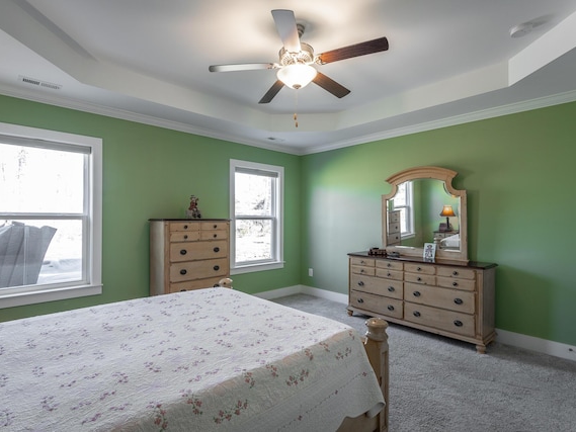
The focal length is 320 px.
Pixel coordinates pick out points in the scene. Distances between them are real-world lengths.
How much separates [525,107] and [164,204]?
13.2ft

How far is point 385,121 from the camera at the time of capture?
12.8ft

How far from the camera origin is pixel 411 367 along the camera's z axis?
2.82 m

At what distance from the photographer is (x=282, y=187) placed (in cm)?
519

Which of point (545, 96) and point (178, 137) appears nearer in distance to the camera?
point (545, 96)

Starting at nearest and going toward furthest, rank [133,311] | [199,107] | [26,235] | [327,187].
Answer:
[133,311] < [26,235] < [199,107] < [327,187]

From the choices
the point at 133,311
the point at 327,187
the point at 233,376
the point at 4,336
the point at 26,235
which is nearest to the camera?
the point at 233,376

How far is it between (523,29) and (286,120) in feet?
8.33

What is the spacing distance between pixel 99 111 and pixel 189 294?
2.26 meters

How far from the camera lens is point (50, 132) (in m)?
2.96

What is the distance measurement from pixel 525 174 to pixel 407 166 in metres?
1.24

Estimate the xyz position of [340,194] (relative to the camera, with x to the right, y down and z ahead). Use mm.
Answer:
(796, -326, 4923)

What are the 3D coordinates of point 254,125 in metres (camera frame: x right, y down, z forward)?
(-0.43, -1.14, 4.03)

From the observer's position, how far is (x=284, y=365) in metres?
1.32

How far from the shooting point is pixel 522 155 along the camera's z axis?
3.35 m

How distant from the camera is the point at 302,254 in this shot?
5498mm

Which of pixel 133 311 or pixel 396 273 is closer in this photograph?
pixel 133 311

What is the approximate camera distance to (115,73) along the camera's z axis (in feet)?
9.40

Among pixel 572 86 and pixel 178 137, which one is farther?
pixel 178 137

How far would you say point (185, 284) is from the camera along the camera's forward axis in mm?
3431

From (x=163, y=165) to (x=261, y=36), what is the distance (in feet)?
6.69

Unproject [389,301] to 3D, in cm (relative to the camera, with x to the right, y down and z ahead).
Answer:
(119, 102, 384)

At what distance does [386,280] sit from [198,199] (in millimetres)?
2552
